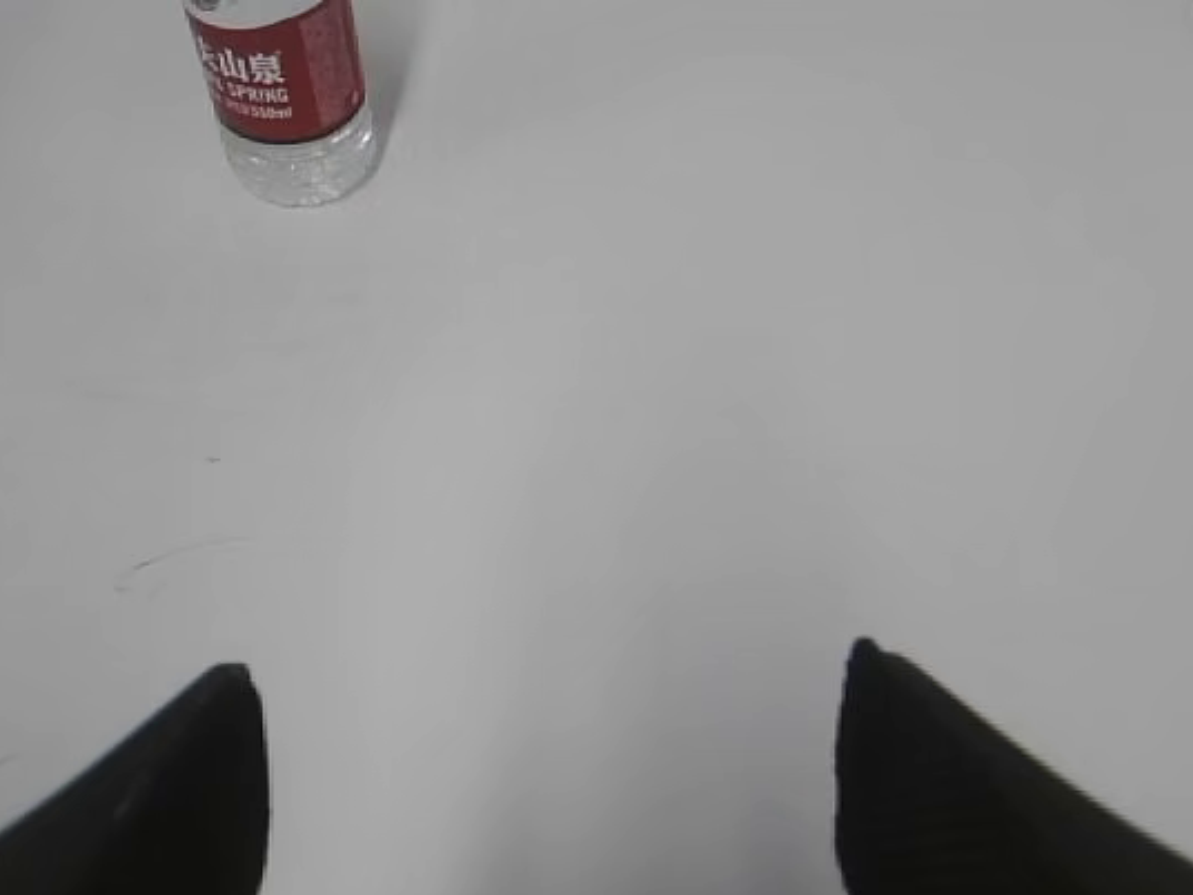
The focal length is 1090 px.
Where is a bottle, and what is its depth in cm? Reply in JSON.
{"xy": [279, 61], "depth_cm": 40.8}
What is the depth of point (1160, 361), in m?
0.427
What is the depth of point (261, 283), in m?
0.445
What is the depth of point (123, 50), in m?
0.526
